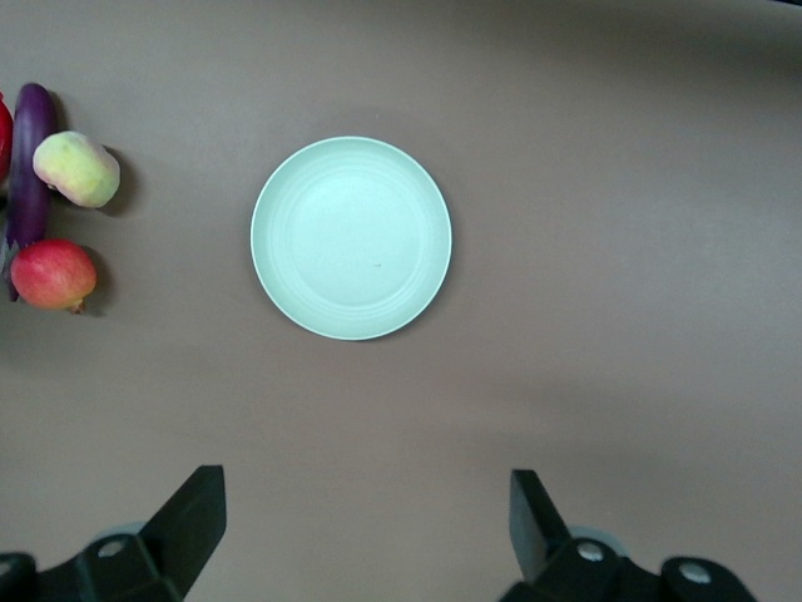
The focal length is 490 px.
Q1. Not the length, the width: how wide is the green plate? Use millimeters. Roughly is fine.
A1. 228

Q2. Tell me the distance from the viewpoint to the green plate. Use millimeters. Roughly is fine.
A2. 564

